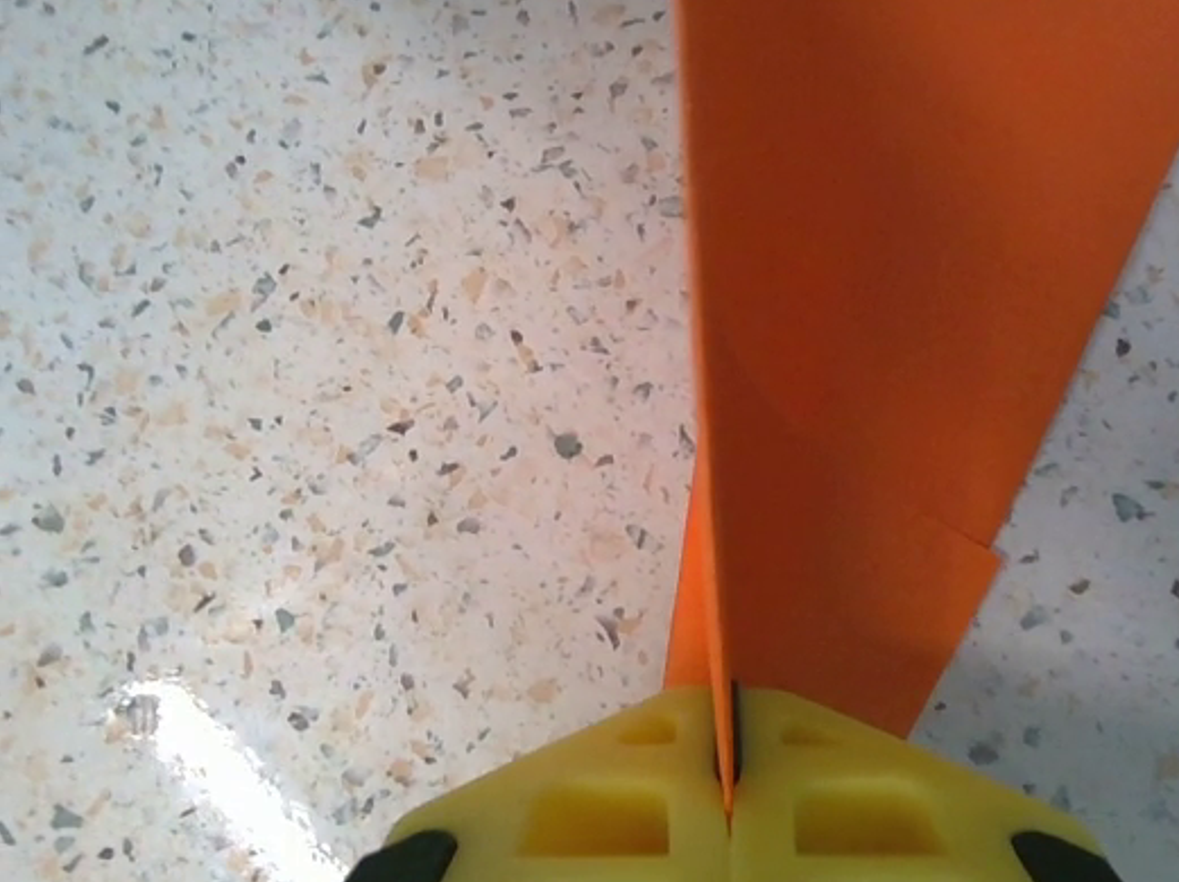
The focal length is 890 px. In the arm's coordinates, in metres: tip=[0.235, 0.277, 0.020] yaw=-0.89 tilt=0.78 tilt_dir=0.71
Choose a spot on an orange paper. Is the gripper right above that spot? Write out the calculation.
Orange paper: at (949, 59)
Going straight down, the gripper lands at: (734, 734)
Offset right in the picture ≈ 0.032 m
Offset up in the picture ≈ 0.091 m
Picture right, in the arm's axes = (cos(yaw), sin(yaw)) = (cos(-0.89), sin(-0.89)) = (0.629, -0.777)
Picture up, in the arm's axes = (-sin(yaw), cos(yaw)) = (0.777, 0.629)
Move = offset right · picture right + offset up · picture up = 0.032 · (0.629, -0.777) + 0.091 · (0.777, 0.629) = (0.091, 0.032) m
New position = tip + move = (0.235, 0.277) + (0.091, 0.032) = (0.326, 0.309) m
Length of the move = √(0.091² + 0.032²) = 0.096 m
Lined up (within 0.02 m)? 0.096 ≥ 0.02, so no
